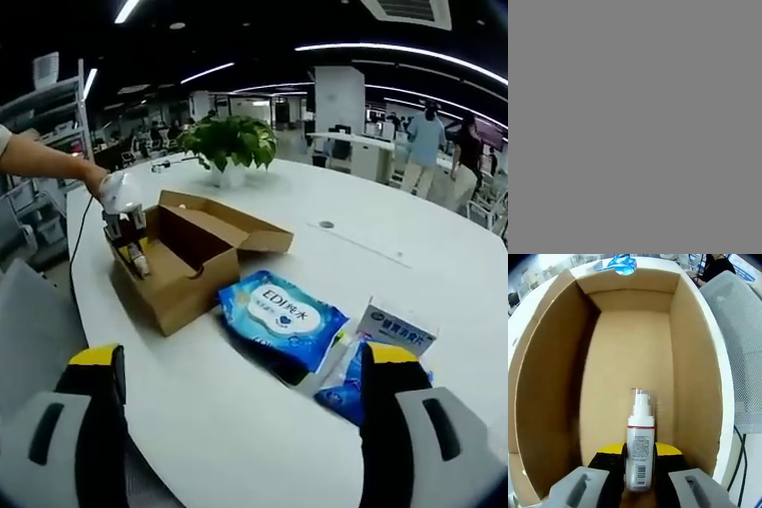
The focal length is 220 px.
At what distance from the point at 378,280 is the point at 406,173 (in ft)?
8.376

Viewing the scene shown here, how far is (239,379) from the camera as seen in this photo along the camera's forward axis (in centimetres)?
25.4

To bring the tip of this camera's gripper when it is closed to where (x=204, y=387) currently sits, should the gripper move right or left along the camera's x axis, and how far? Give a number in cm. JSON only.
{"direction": "left", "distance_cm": 6.5}

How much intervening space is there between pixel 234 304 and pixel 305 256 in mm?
213

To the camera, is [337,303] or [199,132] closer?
[337,303]

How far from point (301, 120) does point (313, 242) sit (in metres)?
5.926

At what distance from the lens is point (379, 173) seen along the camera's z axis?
2657 mm

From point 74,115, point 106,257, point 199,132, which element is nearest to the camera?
point 106,257

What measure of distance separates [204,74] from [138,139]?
260.6cm

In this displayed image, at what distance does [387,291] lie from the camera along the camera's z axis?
1.194 ft

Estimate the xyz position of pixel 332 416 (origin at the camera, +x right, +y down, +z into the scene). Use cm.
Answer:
(9.7, 19.4, 20.3)

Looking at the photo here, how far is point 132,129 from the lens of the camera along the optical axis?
4.671m

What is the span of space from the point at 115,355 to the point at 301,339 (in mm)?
221

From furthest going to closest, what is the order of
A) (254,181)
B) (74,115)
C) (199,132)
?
(74,115)
(254,181)
(199,132)

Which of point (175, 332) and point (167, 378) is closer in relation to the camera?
point (167, 378)

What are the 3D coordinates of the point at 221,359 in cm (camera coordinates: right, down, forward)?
(-4.3, 14.4, 27.9)

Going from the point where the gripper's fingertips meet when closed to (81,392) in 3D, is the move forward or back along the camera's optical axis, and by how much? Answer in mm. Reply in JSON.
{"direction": "back", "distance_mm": 75}

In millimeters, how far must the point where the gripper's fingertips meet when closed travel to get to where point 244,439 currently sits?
167

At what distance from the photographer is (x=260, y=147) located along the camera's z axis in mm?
746

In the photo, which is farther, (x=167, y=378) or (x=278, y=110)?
(x=278, y=110)

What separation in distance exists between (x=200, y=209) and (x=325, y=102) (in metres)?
5.725

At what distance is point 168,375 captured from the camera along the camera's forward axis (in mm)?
254

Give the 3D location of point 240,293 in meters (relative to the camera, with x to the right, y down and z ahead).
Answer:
(-0.020, 0.060, 0.333)

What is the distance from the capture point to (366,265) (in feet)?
1.409

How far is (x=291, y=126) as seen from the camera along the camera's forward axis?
17.170ft

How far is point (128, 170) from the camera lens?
4.829 ft

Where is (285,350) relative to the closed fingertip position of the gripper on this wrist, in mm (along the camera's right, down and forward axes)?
(33, 60, 113)
